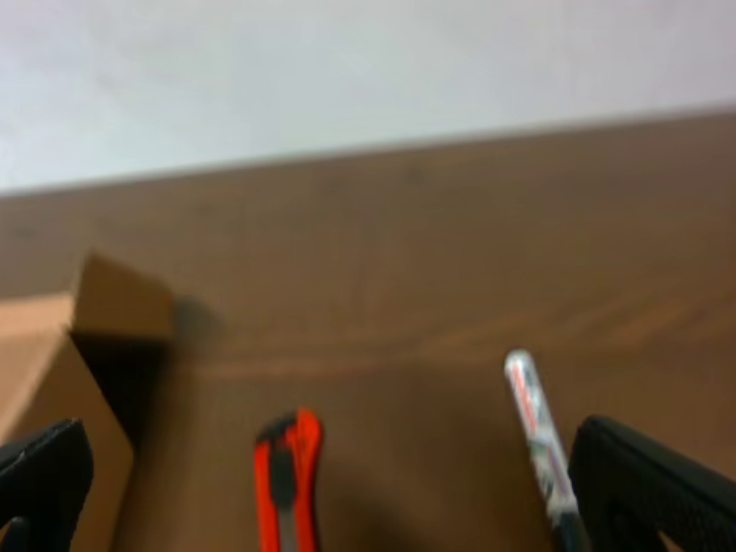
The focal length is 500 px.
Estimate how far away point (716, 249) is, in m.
0.38
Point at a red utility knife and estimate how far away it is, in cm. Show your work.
Location: (287, 443)
Edges: (256, 480), (313, 480)
Size in pixels = 313 - 256 = 57 px
Real size ≈ 3.0 cm
Distance = focal length · real size / size in pixels = 500 · 3.0 / 57 = 26.3 cm
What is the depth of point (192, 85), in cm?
54.4
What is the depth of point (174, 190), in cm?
56.9
